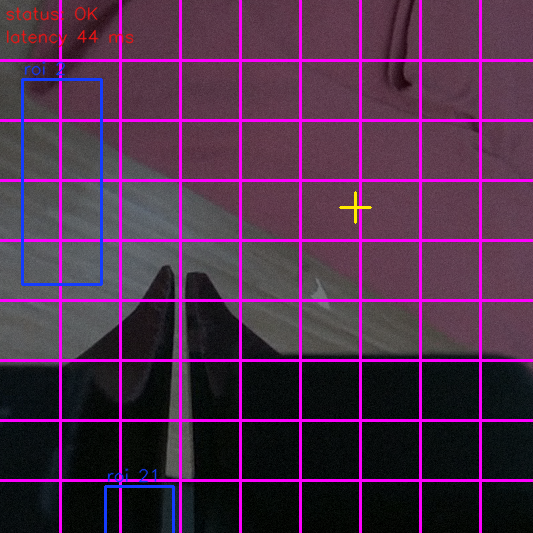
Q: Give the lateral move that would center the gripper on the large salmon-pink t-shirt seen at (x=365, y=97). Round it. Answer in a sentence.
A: I'd say 10 cm right.
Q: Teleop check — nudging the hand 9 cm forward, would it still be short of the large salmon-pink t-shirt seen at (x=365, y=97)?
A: yes
